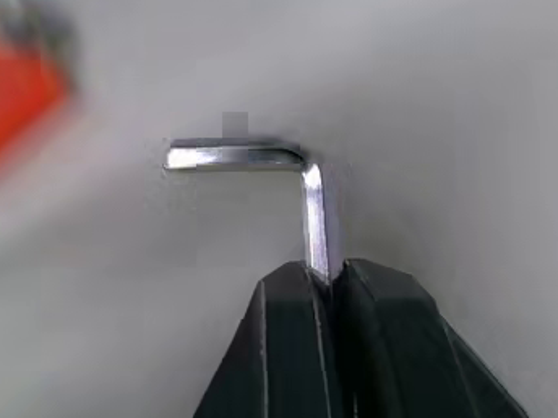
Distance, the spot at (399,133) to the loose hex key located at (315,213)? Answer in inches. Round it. 1
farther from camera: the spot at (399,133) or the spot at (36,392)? spot at (399,133)
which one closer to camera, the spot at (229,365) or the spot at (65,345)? spot at (229,365)
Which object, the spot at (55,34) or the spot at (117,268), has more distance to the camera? spot at (55,34)
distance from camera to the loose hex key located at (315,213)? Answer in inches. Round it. 4
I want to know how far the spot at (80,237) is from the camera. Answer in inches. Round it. 5
